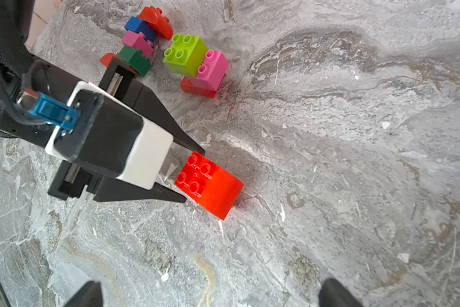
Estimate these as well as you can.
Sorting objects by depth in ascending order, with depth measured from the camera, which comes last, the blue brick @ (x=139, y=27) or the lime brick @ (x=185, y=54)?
the blue brick
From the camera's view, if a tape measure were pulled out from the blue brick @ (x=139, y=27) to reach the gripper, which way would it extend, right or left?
right
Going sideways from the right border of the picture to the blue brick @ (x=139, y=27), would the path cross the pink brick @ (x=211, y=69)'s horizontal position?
yes
